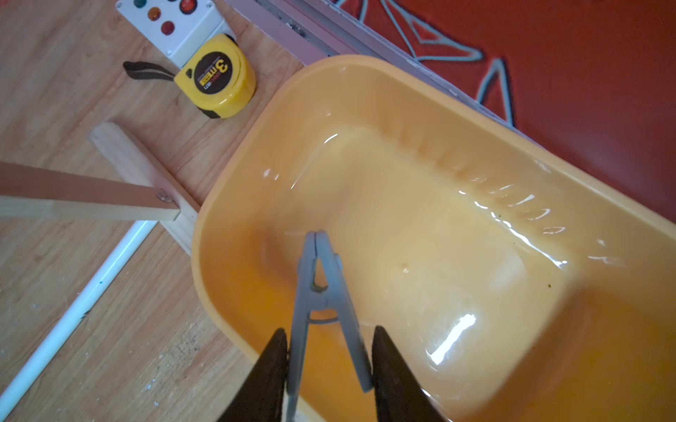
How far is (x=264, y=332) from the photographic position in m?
0.139

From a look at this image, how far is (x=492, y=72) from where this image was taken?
0.201 m

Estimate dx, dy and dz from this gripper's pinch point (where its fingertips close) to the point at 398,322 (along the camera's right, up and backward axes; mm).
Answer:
(49, -29, -77)

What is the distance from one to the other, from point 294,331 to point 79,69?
0.351 meters

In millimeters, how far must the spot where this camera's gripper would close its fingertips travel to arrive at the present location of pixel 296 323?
16

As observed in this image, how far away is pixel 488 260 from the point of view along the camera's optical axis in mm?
168

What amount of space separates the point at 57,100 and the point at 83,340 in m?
0.232

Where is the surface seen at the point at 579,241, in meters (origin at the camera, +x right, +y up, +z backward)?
(0.150, -0.020, -0.142)

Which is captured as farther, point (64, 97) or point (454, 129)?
point (64, 97)

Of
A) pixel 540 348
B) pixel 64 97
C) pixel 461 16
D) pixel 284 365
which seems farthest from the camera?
pixel 64 97

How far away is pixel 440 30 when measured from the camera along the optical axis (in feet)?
0.666

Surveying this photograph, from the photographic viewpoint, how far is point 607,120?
0.548ft

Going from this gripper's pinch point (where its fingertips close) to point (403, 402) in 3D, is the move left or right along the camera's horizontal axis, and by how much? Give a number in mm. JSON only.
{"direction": "right", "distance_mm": 18}

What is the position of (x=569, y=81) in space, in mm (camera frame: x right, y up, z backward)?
(167, 80, -164)

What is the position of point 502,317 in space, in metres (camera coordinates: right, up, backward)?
(0.119, -0.072, -0.163)

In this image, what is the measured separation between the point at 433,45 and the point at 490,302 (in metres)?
0.211

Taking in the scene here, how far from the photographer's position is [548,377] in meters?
0.153

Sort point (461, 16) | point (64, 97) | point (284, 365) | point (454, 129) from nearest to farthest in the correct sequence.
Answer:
1. point (284, 365)
2. point (454, 129)
3. point (461, 16)
4. point (64, 97)

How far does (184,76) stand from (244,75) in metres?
0.054

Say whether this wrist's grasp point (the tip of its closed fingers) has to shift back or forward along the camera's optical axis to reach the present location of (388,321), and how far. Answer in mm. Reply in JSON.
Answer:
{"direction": "forward", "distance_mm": 78}

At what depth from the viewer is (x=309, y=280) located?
92mm

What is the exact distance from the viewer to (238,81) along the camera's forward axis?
19.1 centimetres

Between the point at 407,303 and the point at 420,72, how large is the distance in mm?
216

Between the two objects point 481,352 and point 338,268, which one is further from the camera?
point 481,352

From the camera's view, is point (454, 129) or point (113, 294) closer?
point (454, 129)

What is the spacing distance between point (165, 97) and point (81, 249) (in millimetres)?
159

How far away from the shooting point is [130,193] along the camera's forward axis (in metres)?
0.168
